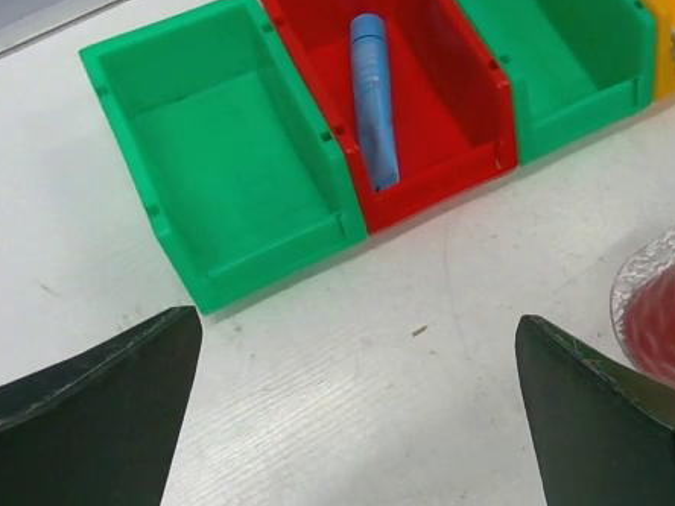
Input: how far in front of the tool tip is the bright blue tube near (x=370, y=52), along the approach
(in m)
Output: Close to 0.317 m.
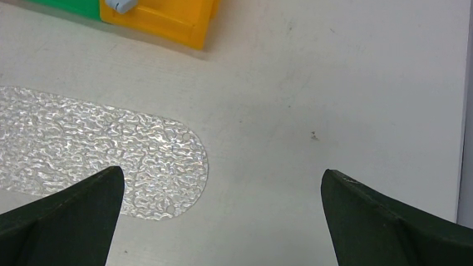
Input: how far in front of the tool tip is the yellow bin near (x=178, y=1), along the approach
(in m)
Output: Close to 0.309 m.
